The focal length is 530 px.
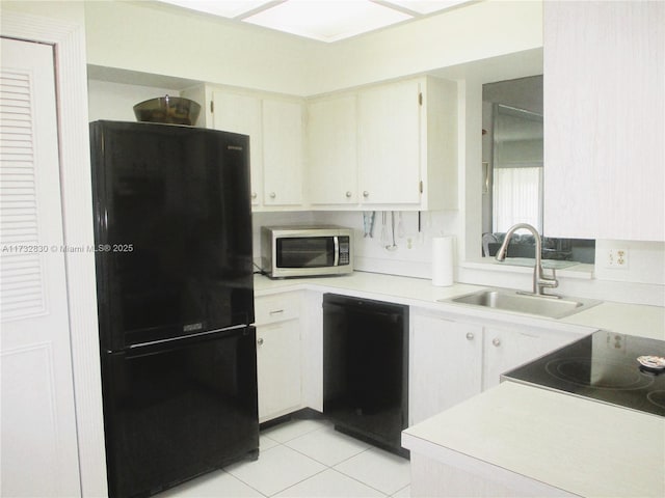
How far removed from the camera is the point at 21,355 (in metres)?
2.01

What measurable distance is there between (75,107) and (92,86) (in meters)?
0.95

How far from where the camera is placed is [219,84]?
122 inches

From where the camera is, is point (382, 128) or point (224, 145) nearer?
point (224, 145)

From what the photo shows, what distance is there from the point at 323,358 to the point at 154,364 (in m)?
1.09

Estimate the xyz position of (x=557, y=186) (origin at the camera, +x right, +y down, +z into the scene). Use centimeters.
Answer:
(44, -12, 105)

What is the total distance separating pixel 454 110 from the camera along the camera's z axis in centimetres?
312

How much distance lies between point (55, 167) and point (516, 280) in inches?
90.2

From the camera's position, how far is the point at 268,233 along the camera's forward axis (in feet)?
11.0

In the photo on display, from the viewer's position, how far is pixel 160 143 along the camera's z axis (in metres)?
2.37

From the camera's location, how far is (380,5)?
81.0 inches

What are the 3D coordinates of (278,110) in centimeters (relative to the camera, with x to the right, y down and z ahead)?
(-34, -89, 339)

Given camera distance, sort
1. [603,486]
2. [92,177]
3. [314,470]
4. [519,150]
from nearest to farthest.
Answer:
1. [603,486]
2. [92,177]
3. [314,470]
4. [519,150]

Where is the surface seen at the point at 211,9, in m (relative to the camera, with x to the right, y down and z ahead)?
(-0.47, -0.93, 2.07)

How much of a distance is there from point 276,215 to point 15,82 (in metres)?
2.04

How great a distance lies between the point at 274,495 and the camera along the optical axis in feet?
8.19

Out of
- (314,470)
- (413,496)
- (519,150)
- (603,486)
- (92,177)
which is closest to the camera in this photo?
(603,486)

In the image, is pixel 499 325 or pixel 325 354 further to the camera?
pixel 325 354

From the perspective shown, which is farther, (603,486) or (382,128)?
(382,128)

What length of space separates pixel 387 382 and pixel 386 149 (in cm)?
133

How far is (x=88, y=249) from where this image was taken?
215cm

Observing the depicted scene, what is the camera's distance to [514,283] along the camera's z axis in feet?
9.52

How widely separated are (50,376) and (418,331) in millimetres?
1664
